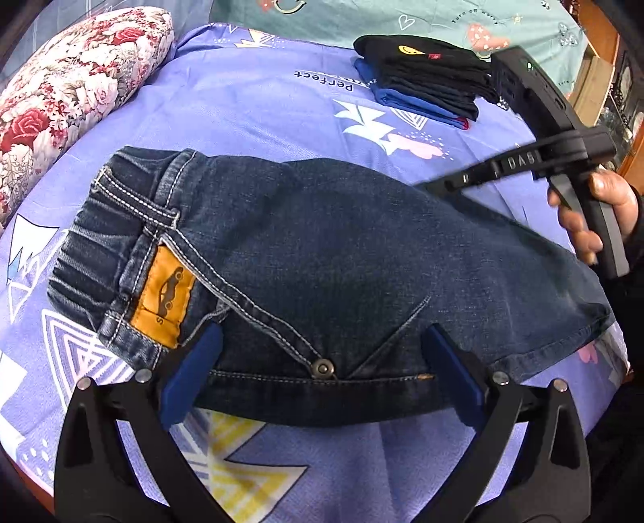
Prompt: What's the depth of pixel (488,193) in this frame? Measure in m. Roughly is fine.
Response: 0.28m

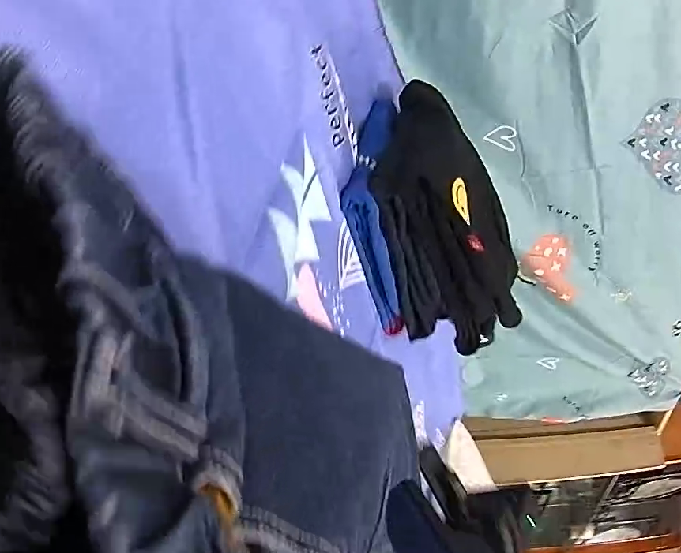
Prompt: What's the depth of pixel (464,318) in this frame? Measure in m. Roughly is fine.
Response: 0.55m

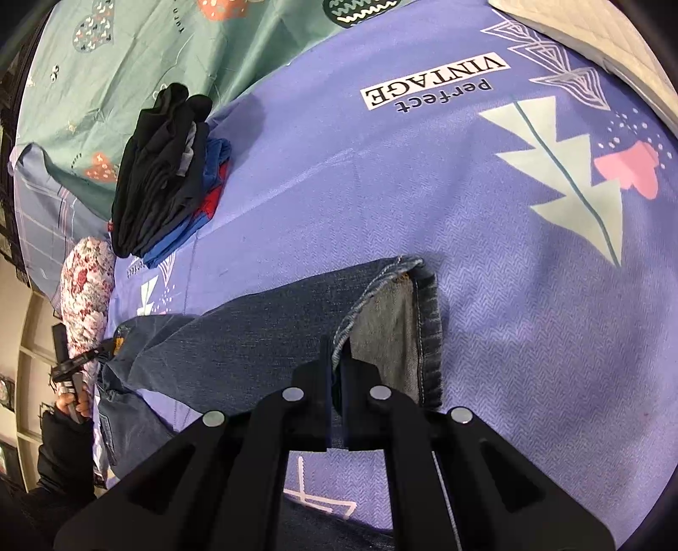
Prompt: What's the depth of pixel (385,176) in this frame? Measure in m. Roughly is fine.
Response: 0.20m

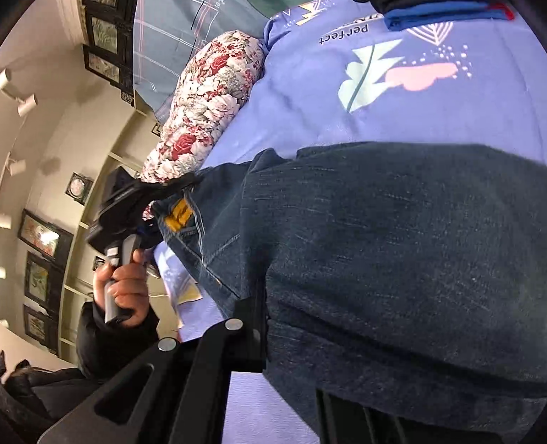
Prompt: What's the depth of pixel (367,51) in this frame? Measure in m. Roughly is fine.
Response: 0.22m

